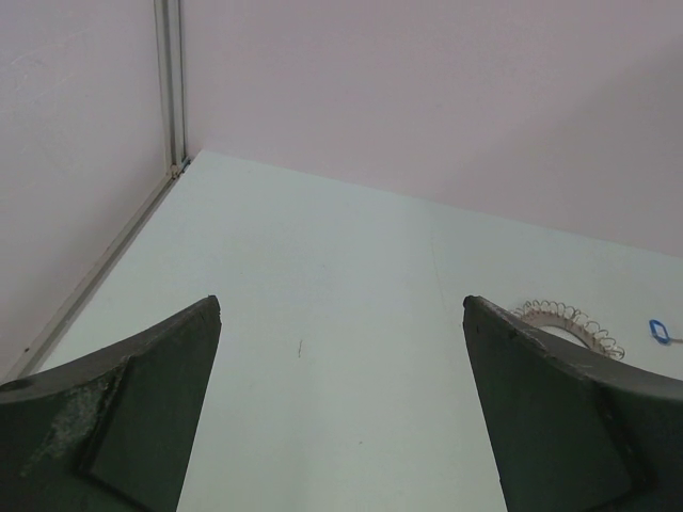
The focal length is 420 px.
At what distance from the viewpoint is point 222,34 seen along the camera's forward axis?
0.630m

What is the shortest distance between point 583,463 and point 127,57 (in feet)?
2.117

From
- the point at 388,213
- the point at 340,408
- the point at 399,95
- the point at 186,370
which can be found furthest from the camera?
the point at 388,213

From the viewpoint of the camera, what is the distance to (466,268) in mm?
650

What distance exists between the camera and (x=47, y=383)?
76mm

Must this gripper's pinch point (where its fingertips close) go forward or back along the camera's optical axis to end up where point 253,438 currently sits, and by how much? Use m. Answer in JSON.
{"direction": "forward", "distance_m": 0.236}

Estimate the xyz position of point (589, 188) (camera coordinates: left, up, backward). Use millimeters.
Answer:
(-440, 128, -744)

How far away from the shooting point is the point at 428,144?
717 millimetres

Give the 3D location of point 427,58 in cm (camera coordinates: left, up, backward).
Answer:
(-12.5, 30.5, -62.8)

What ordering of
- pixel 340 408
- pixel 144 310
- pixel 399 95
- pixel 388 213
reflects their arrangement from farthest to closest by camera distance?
pixel 388 213, pixel 399 95, pixel 144 310, pixel 340 408

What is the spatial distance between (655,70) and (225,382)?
2.406 ft

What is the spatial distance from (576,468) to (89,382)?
9.3cm

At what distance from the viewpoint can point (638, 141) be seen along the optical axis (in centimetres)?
68.2

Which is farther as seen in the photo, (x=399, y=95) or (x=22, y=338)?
(x=399, y=95)

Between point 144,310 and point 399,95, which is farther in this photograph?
point 399,95

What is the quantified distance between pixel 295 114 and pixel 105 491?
68.8cm

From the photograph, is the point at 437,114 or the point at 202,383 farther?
the point at 437,114

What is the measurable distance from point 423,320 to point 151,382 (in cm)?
47.7

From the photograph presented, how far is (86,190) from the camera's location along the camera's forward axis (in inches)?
20.02

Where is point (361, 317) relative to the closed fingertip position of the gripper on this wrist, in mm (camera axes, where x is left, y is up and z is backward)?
(-22, -56, -378)

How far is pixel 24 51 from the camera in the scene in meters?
0.369

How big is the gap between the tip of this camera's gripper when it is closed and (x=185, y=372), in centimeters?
5.6

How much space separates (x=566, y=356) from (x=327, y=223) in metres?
0.575

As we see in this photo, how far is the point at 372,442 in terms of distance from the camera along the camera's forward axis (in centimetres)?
41.0

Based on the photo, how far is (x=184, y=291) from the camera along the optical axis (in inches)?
19.52

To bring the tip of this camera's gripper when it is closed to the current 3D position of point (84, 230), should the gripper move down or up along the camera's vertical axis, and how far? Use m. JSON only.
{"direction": "up", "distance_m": 0.053}

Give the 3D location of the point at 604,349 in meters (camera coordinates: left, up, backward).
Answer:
(-0.364, -0.126, -0.580)
